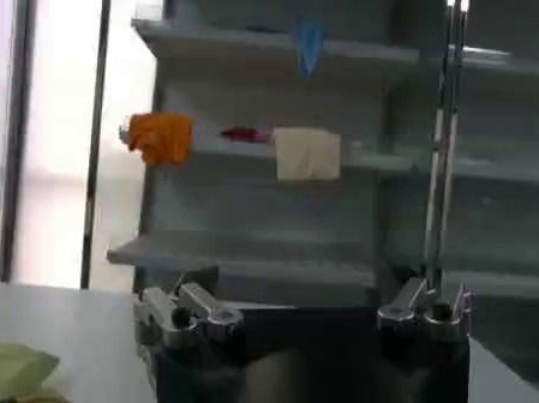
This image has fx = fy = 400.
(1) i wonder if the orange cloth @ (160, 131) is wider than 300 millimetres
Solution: no
